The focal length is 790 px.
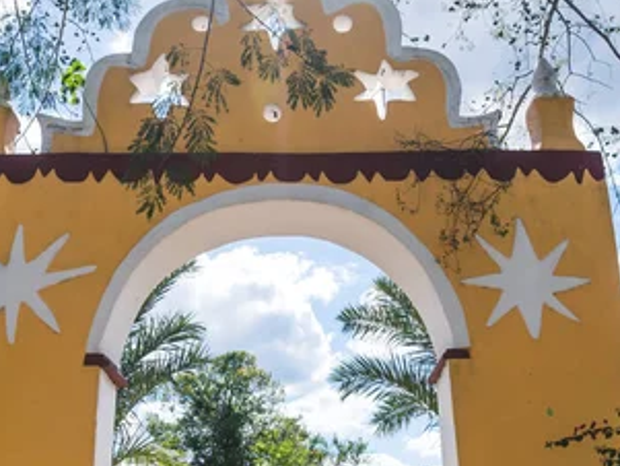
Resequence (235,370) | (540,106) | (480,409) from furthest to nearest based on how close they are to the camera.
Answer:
(235,370)
(540,106)
(480,409)

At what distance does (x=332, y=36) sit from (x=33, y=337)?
339cm

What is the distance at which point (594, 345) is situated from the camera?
569 cm

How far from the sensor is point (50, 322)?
5.61m

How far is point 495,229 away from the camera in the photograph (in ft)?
19.6

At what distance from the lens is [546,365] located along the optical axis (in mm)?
5610

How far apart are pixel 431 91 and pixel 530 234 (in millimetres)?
1437

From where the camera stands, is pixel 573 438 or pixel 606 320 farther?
pixel 606 320

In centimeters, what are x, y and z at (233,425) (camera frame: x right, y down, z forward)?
(-238, 601, 2419)

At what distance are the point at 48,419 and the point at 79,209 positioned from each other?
5.26 feet

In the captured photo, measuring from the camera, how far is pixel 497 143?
6011 mm

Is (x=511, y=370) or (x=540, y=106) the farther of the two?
(x=540, y=106)

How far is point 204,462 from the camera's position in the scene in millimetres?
23963

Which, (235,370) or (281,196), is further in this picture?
(235,370)

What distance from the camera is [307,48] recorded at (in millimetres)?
4612

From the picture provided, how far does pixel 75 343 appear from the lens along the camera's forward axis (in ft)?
18.3

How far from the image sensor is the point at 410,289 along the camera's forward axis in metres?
6.57

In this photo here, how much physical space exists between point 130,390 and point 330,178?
17.4 ft

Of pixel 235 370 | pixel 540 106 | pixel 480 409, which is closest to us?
pixel 480 409

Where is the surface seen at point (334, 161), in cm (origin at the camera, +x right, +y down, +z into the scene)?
(19, -55, 620)

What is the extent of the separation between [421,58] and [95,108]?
268 cm

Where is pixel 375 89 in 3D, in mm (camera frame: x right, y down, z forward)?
(531, -1162, 6560)

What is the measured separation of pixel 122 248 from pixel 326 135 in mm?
1851
